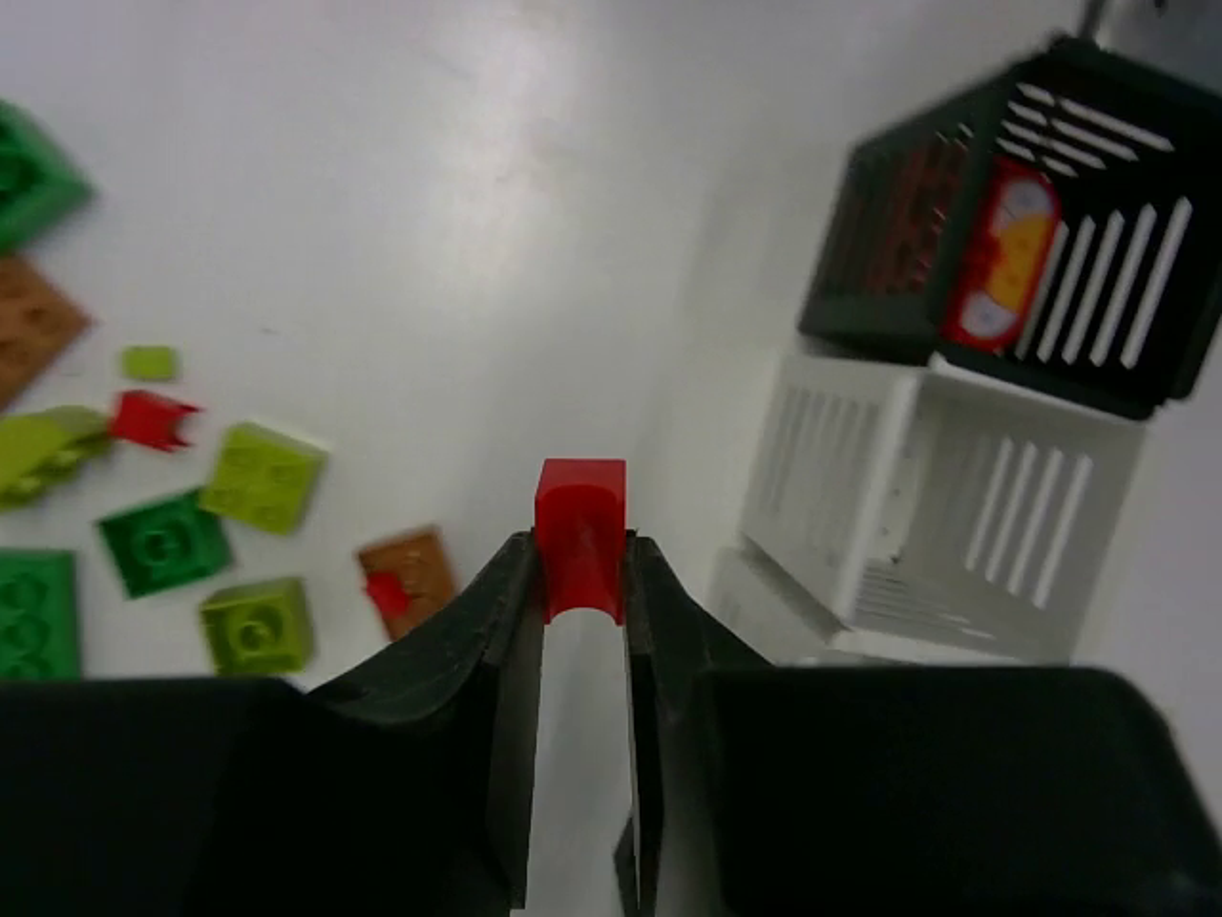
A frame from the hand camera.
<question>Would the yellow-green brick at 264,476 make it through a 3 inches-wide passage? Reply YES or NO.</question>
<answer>YES</answer>
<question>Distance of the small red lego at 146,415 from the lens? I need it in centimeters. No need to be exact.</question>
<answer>26</answer>
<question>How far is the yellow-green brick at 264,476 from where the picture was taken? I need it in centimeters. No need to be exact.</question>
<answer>26</answer>
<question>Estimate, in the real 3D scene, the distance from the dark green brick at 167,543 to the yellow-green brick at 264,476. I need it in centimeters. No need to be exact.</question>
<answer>5</answer>
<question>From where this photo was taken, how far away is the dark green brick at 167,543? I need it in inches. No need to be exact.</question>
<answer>11</answer>
